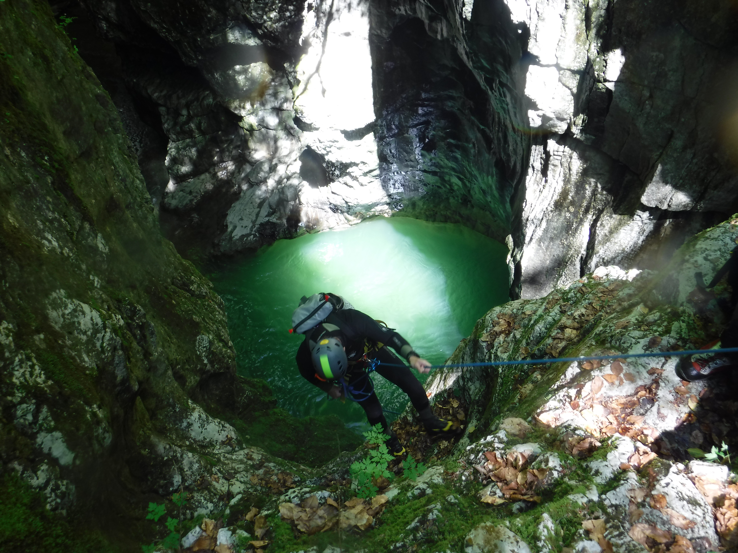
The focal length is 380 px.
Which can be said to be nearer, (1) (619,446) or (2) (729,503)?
(2) (729,503)

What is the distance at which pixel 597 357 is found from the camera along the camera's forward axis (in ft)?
7.73

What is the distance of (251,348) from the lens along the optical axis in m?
7.54

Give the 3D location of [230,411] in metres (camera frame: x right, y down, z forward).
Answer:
(-1.56, 1.52, 4.31)

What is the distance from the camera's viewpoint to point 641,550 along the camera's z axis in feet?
5.13

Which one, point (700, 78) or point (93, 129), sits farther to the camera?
point (700, 78)

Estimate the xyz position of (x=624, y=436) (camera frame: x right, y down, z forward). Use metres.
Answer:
(1.45, 0.91, 2.17)

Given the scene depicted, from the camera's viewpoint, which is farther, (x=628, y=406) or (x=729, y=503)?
(x=628, y=406)

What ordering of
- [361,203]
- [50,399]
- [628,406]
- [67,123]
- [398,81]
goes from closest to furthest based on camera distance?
[50,399] < [628,406] < [67,123] < [398,81] < [361,203]

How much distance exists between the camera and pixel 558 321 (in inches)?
140

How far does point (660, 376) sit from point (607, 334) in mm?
482

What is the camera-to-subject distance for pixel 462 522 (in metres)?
1.88

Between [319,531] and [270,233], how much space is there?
903 centimetres

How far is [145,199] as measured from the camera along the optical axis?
4164 millimetres

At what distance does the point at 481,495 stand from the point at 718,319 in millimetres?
1993

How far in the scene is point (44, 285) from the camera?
2.25 m

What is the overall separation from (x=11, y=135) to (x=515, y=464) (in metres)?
3.62

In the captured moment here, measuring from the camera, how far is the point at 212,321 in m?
4.58

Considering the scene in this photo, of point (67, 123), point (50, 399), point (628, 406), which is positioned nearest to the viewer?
point (50, 399)

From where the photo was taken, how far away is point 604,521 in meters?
1.69

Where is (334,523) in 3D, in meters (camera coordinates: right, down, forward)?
(-0.19, 1.37, 2.12)

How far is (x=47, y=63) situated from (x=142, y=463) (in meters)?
3.03

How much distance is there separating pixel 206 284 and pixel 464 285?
5702 mm
